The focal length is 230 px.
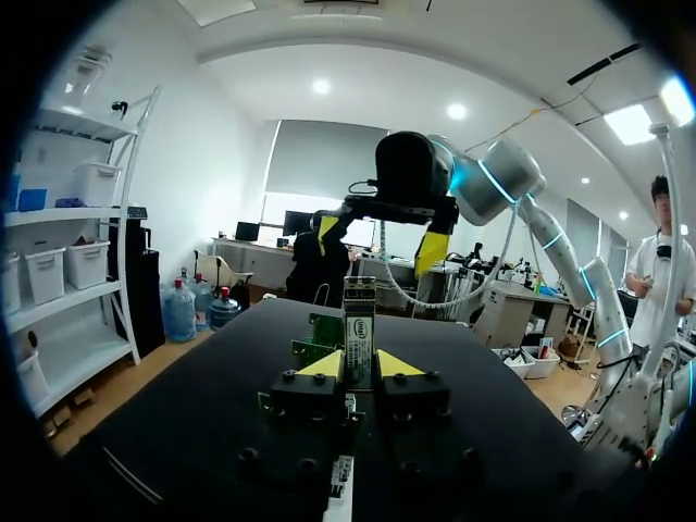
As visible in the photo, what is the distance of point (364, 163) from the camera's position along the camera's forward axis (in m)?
2.90

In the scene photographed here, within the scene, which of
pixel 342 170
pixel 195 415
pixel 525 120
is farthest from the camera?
pixel 342 170

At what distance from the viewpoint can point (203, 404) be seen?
0.22 m

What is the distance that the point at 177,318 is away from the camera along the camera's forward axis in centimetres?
131.1

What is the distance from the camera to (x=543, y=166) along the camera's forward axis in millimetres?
2286

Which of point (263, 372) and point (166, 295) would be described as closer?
point (263, 372)

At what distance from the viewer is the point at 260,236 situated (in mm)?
3063

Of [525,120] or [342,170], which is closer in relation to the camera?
[525,120]

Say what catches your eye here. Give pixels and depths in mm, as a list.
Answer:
- module (358,315): 115 mm

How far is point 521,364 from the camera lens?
1.43m

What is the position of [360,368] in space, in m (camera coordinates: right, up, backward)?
(0.001, -0.052, -0.108)

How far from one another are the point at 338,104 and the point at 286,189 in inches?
54.12

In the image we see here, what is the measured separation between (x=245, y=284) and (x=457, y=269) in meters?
2.39

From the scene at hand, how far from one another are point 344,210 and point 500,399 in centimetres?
42.7

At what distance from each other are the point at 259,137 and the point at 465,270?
3453 mm

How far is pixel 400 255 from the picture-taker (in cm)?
305.2

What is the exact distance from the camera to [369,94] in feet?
6.55

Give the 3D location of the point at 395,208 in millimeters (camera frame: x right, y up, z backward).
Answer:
(43, 68, -262)
